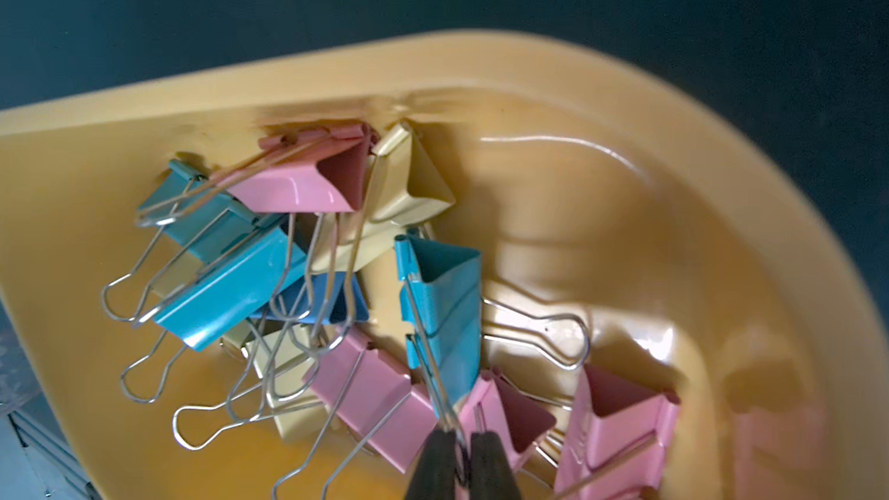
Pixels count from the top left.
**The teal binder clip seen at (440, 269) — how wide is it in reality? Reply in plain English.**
I'd estimate 0.9 inches.

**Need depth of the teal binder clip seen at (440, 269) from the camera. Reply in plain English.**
4.4 inches or so.

